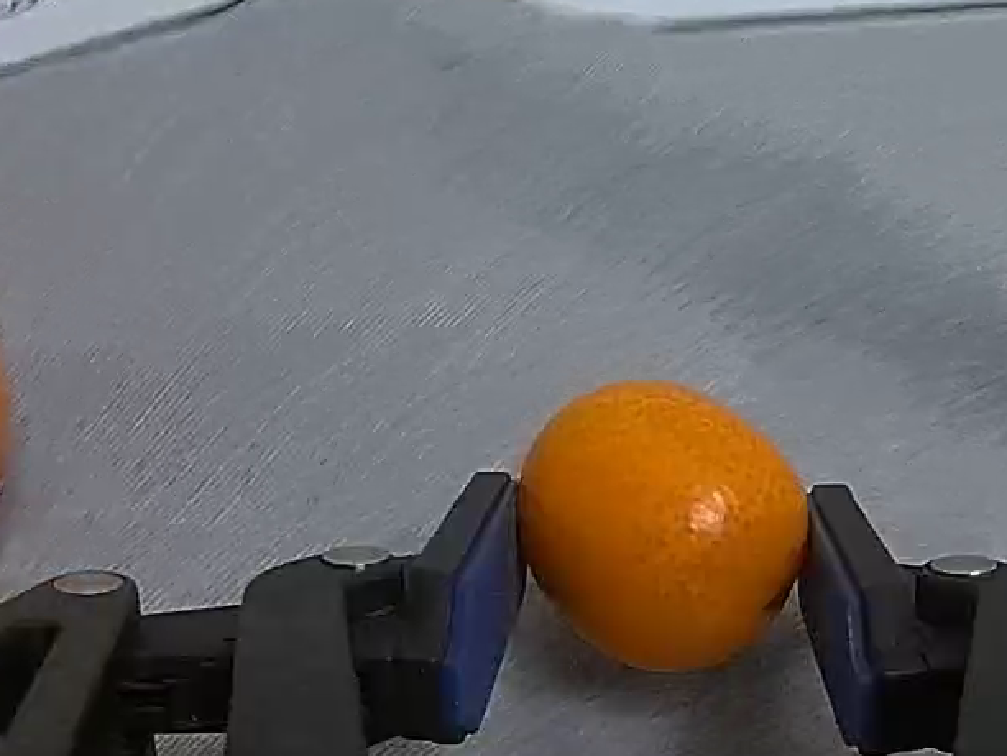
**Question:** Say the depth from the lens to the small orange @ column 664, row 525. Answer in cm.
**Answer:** 12.2 centimetres.

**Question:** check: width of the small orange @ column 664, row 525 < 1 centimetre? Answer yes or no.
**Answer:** No.

